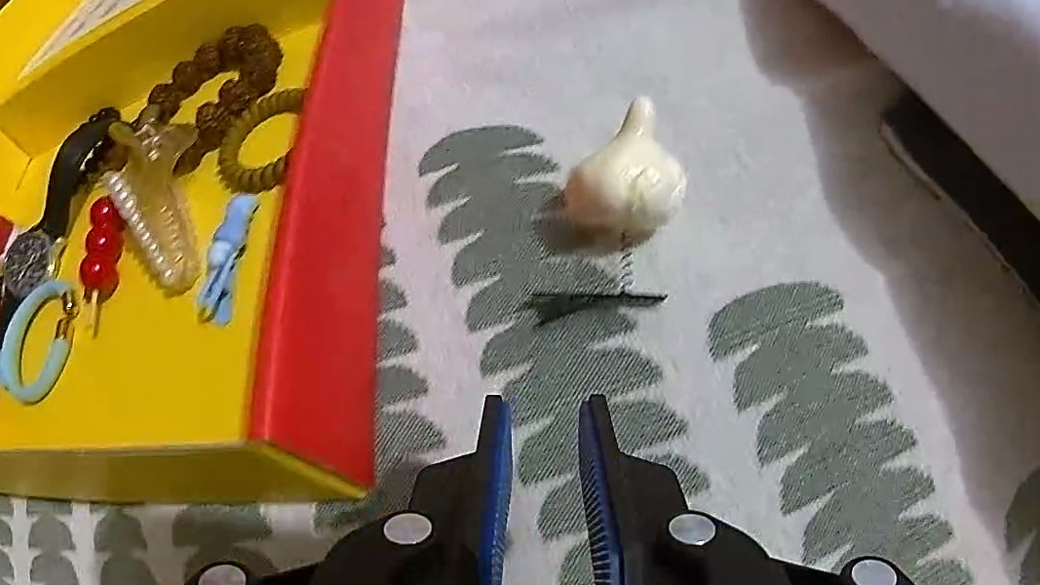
A tight bounding box around the black-strapped wristwatch must grow to also include the small blue clip near (x=226, y=252). Which side edge has to be pushed outward, the left or right one? -> right
Of the small blue clip near (x=226, y=252) or the black-strapped wristwatch, which would a left-moving sweep hit last? -> the black-strapped wristwatch
Pushing it away from the image centre, which direction does the red bead hairpin go: left or right? -> left
If the photo is rotated 180 degrees, on which side of the red bead hairpin does the thin black bobby pin appear, left or right? -> left
